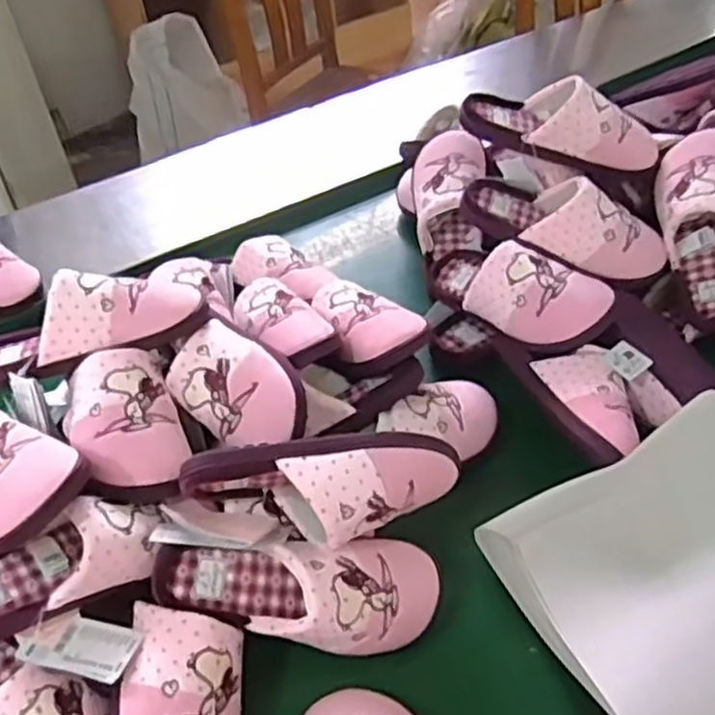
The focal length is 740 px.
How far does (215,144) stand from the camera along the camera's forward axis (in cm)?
129.3

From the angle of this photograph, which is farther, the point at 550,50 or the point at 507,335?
the point at 550,50

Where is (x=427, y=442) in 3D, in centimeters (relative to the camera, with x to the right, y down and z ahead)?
(6.1, 7.5, 64.8)

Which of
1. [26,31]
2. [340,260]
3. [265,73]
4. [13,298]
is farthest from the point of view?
[26,31]

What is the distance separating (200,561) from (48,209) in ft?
2.544

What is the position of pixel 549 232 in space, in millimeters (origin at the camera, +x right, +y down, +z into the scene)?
(219, -142, 843)

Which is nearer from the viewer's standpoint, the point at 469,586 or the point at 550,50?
the point at 469,586

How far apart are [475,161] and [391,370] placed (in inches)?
14.44

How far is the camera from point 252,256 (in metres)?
0.930

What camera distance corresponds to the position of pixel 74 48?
2569 mm

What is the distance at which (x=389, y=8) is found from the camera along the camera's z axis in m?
2.600

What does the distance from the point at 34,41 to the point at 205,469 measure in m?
2.399

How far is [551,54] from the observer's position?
1.643m

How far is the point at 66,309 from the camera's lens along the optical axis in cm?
69.8

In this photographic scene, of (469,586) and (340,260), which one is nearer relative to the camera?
(469,586)

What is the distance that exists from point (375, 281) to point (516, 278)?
0.312m

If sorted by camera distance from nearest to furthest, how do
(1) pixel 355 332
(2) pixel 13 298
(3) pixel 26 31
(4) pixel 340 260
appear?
(1) pixel 355 332, (2) pixel 13 298, (4) pixel 340 260, (3) pixel 26 31

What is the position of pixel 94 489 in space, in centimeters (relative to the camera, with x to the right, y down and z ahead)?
(-23.0, 11.5, 65.0)

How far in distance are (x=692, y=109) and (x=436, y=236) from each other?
525mm

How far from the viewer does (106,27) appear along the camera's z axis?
2550 mm

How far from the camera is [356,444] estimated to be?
24.56 inches

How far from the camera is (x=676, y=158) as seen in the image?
890 mm

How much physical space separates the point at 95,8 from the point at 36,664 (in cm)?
244.2
